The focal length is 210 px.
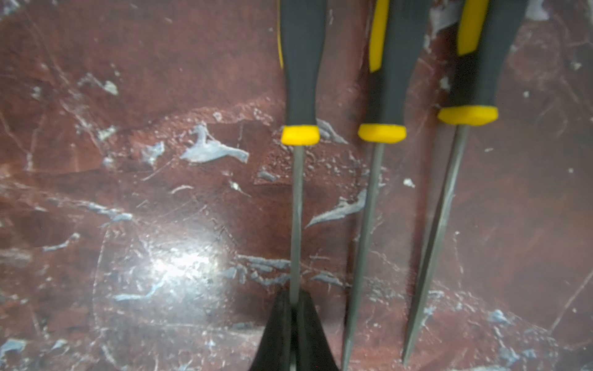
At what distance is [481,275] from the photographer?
10.3cm

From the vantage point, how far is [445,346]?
0.109 metres

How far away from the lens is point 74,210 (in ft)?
0.277

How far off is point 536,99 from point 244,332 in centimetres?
16.3

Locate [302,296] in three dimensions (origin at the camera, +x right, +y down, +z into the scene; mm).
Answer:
(5, 44, 88)

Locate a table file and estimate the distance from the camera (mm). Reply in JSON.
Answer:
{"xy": [296, 209], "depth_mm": 85}

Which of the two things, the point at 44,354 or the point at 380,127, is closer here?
the point at 380,127

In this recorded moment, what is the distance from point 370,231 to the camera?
91 mm

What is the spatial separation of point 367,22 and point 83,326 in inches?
6.72

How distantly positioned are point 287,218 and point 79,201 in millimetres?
84

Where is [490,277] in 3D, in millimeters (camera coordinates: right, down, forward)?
(99, 44, 103)

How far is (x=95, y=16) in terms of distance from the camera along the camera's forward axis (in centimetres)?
7.3

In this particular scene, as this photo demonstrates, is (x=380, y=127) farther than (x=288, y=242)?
No

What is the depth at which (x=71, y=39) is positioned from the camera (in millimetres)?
74

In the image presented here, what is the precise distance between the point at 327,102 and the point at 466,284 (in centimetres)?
10.8

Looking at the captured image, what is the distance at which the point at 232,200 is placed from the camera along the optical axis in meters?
0.088

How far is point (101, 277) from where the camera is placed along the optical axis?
0.295 feet

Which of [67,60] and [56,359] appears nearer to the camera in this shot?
[67,60]
